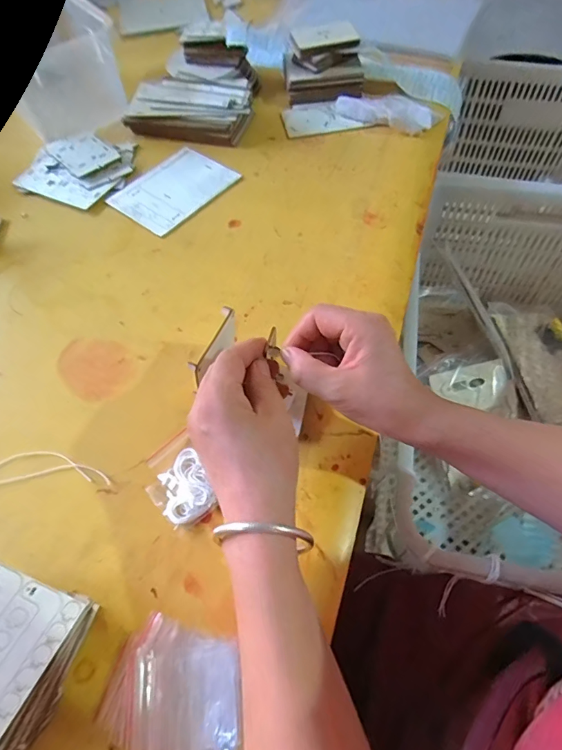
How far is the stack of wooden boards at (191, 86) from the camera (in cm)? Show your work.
Edges: (123, 115), (252, 115)
Actual size: about 19.9 cm
Size in pixels = 252 - 123 = 129 px
Focal length: about 450 px
Distance = focal length * actual size / size in pixels = 450 * 19.9 / 129 = 69.4 cm
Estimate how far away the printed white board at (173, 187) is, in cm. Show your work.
Edges: (106, 203), (241, 174)
Actual size: about 19.1 cm
Size in pixels = sqrt((241 - 106)^2 + (203 - 174)^2) = 138 px
Distance = focal length * actual size / size in pixels = 450 * 19.1 / 138 = 62.3 cm
